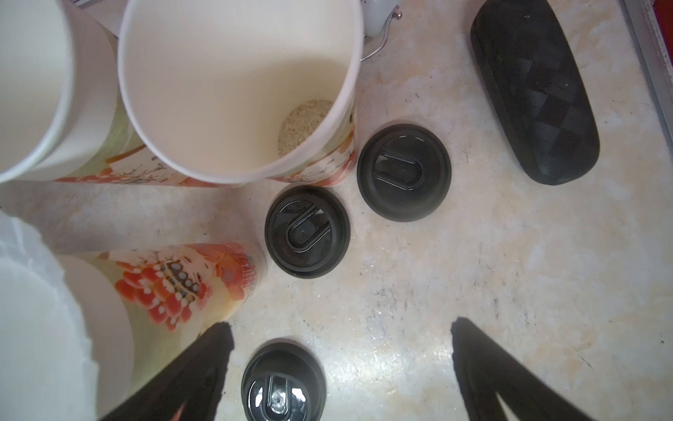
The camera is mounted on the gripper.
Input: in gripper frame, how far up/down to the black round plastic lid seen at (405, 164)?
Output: Up 22 mm
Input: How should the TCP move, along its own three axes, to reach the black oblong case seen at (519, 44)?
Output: Right 147 mm / up 113 mm / forward 167 mm
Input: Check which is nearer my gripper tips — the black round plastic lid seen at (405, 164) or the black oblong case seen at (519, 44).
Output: The black round plastic lid
